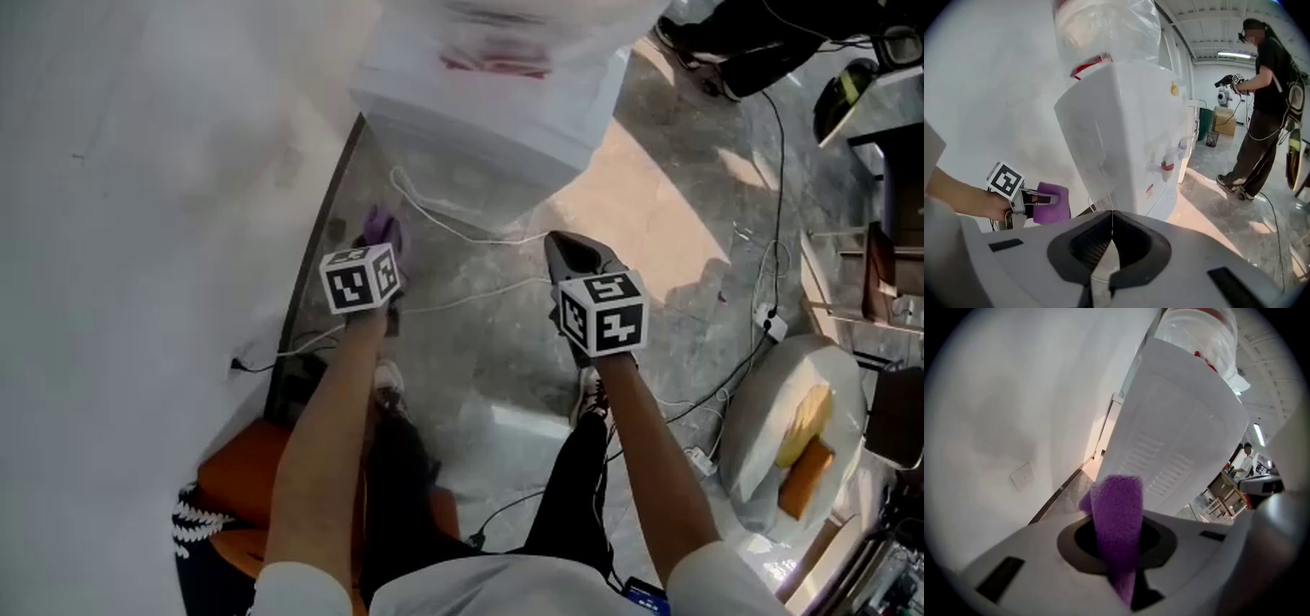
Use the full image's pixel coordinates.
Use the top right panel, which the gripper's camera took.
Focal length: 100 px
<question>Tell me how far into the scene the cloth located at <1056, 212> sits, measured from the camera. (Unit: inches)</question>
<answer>9.7 inches.</answer>
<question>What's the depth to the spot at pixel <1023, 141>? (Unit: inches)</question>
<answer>15.2 inches.</answer>
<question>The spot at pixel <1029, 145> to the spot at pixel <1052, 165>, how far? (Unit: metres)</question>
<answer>0.161 metres.</answer>
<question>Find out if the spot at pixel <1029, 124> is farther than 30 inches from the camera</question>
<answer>No.</answer>
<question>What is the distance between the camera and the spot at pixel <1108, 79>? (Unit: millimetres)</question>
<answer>92 millimetres.</answer>
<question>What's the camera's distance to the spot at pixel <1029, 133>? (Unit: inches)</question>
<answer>15.8 inches.</answer>
